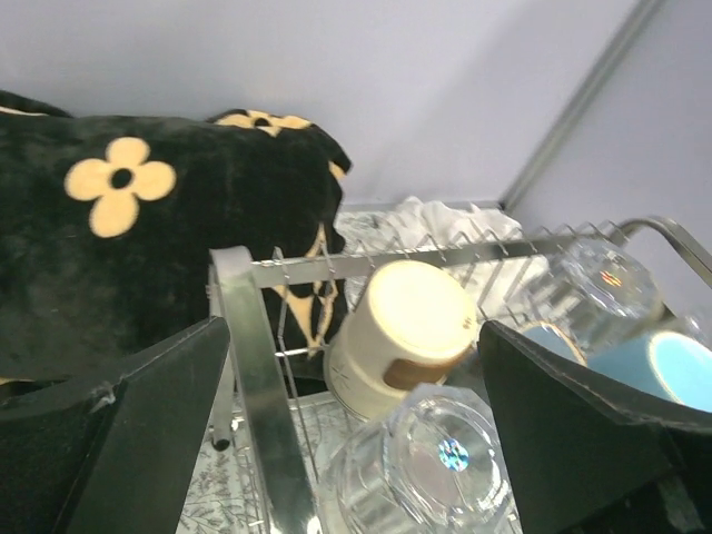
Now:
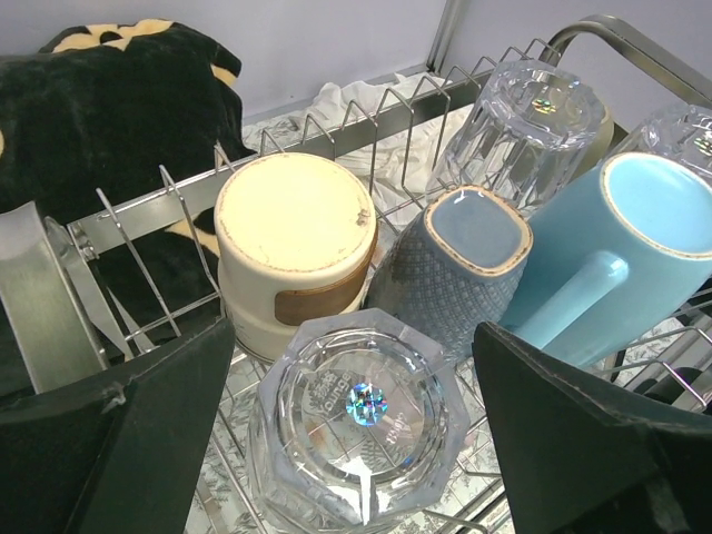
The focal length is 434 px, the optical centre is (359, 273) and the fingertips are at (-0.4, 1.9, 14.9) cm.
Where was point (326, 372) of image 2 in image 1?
[430, 423]
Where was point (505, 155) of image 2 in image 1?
[571, 306]
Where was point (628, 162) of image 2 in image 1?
[672, 341]
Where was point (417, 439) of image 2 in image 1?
[485, 491]
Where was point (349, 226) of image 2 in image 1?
[456, 327]
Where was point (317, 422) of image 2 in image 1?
[418, 456]
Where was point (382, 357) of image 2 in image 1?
[469, 425]
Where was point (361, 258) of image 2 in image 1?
[459, 352]
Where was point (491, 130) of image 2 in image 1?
[565, 285]
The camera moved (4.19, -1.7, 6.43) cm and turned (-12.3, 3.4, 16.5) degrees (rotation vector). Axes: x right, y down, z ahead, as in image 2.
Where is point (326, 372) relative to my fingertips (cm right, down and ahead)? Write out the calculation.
Match in image 1: (430, 423)
Lens distortion: small
With the camera's turn undone = (430, 423) rotated by (12.3, -3.4, -16.5) degrees = (426, 304)
Parallax in x = 426 − 326 = 100 px
Pixels from centre = 426 − 359 = 67 px
Depth = (focal length × move right − pixels from centre × move ahead) ÷ parallax = (434 × 4.19 − 67 × 6.43) ÷ 100 = (1818.46 − 430.81) ÷ 100 = 1387.65 ÷ 100 = 13.9 cm
Right of the camera = (x − centre x) × depth ÷ focal length = (326 − 359) × 13.9 ÷ 434 = -1.1 cm
Down from the camera = (y − centre y) × depth ÷ focal length = (372 − 273) × 13.9 ÷ 434 = 3.2 cm
Offset = (right, down, depth) − fingertips = (-1.1, 3.2, 13.9) − (-0.4, 1.9, 14.9) = (-0.7, 1.3, -1.0) cm
If I closed now, would that point be between the fingertips? yes
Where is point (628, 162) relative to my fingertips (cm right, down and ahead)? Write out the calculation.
Match in image 1: (672, 341)
Lens distortion: small
With the camera's turn undone = (672, 341) rotated by (12.3, -3.4, -16.5) degrees = (631, 162)
Parallax in x = 631 − 628 = 3 px, too small to triangulate
Depth ≈ 18.8 cm
Right of the camera ≈ 11.8 cm
Down from the camera ≈ -4.9 cm
Offset = (right, down, depth) − fingertips = (11.8, -4.9, 18.8) − (-0.4, 1.9, 14.9) = (12.2, -6.8, 3.9) cm
If I closed now, would that point be between the fingertips? no
